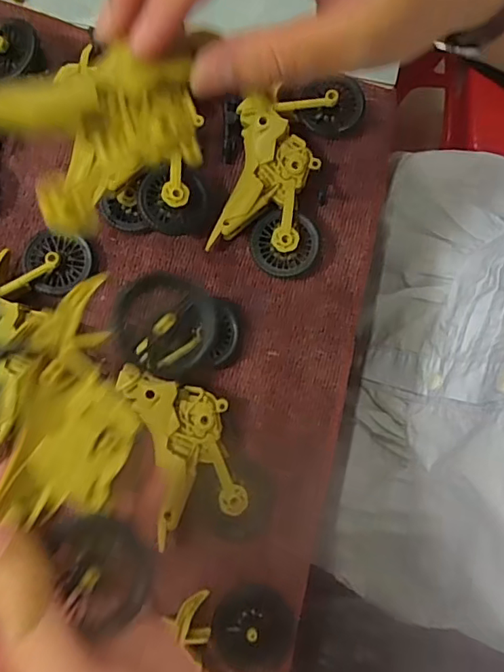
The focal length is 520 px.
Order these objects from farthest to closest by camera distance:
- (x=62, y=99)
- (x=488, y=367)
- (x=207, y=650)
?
(x=488, y=367), (x=207, y=650), (x=62, y=99)

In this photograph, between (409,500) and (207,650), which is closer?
(207,650)

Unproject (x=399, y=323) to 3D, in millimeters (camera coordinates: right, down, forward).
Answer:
(106, -10, 376)

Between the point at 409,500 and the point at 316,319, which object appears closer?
the point at 316,319

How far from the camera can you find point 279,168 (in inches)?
10.82

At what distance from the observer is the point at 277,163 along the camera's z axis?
275mm

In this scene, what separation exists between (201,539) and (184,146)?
0.660 feet

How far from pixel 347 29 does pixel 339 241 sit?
5.62 inches

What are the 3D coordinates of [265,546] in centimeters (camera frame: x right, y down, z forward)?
(0.7, 10.4, 27.6)

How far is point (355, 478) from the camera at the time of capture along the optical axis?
0.390 meters

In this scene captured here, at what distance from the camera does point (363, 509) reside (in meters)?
0.384

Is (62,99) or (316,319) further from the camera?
(316,319)

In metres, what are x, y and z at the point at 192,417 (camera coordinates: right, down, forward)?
(-0.030, 0.040, 0.269)

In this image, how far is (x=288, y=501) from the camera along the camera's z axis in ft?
0.910

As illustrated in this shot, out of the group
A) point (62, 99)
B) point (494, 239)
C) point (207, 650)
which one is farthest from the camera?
point (494, 239)

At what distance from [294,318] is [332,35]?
15.8 centimetres

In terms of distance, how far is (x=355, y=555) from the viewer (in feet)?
1.467

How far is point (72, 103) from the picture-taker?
0.137m

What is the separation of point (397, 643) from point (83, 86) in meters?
0.554

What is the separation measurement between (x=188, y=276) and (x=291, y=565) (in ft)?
0.513

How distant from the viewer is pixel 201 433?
26.6 cm

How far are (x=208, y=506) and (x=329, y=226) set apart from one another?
0.534ft

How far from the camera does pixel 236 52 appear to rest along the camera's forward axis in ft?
0.492
